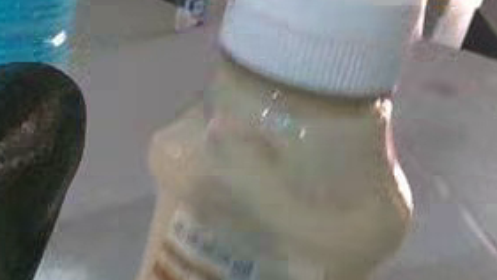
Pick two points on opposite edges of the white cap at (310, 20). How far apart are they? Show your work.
Real size: about 3.5 cm
Opposite edges: (230, 0), (405, 44)
Apparent size = sqrt((405 - 230)^2 + (44 - 0)^2) = 180 px
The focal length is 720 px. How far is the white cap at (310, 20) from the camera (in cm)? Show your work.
Depth = focal length * real size / apparent size = 720 * 3.5 / 180 = 14.0 cm
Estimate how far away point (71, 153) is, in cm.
9.7
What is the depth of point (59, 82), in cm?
9.6
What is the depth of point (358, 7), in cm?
13.2
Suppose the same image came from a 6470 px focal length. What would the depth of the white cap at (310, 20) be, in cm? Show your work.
Depth = focal length * real size / apparent size = 6470 * 3.5 / 180 = 125.8 cm
